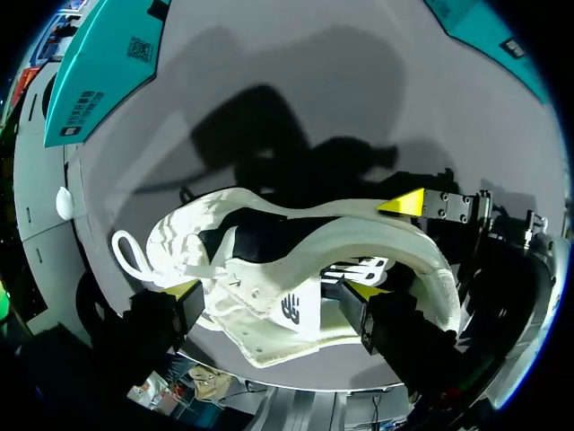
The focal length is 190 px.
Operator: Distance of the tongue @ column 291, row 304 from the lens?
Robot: Approximately 9.6 cm.
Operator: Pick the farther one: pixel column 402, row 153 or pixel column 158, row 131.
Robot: Pixel column 158, row 131.
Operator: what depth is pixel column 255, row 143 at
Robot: Approximately 17.1 cm.
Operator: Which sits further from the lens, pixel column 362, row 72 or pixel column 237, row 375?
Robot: Pixel column 237, row 375.
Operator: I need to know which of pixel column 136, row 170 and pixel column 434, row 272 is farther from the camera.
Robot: Pixel column 136, row 170.
